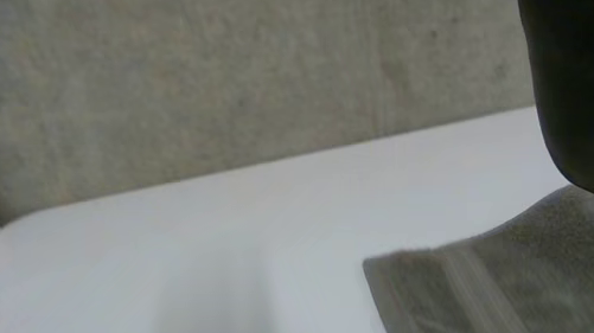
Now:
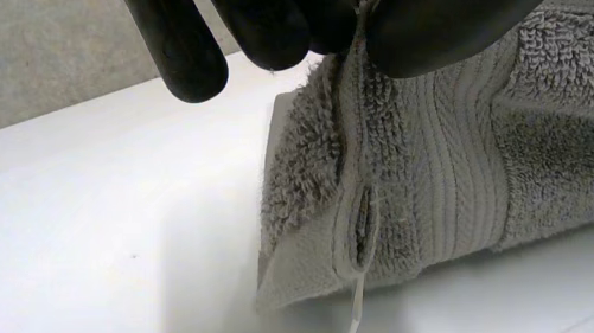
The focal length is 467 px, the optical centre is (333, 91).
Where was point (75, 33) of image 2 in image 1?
[180, 124]
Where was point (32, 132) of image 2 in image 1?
[133, 207]
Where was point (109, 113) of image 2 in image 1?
[200, 201]
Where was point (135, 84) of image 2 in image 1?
[221, 171]
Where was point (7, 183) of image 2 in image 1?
[118, 264]
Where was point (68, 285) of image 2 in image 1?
out of view
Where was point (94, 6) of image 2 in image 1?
[199, 103]
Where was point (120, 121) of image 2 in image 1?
[210, 214]
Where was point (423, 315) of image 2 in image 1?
out of view
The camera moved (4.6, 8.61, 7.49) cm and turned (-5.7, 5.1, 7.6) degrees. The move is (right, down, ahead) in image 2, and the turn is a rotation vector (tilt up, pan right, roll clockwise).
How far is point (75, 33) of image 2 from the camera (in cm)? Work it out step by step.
Match in image 1: (180, 124)
Lens distortion: small
Corrected for the turn = (180, 124) rotated by (5.7, -5.1, -7.6) degrees = (136, 101)
Disparity in y = 101 − 33 = 68 px
Pixels from centre = 101 − 91 = 10 px
Depth = (focal length × move down − pixels from centre × move ahead) ÷ disparity = (467 × 8.61 − 10 × 7.49) ÷ 68 = (4020.87 − 74.9) ÷ 68 = 3945.97 ÷ 68 = 58.0 cm
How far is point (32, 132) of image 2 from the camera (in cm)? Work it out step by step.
Match in image 1: (133, 207)
Lens distortion: small
Corrected for the turn = (133, 207) rotated by (5.7, -5.1, -7.6) degrees = (102, 191)
Disparity in x = 102 − 32 = 70 px
Pixels from centre = 102 − 333 = -231 px
Depth = (focal length × move right − pixels from centre × move ahead) ÷ disparity = (467 × 4.6 − (-231) × 7.49) ÷ 70 = (2148.2 − (-1730.19)) ÷ 70 = 3878.39 ÷ 70 = 55.4 cm
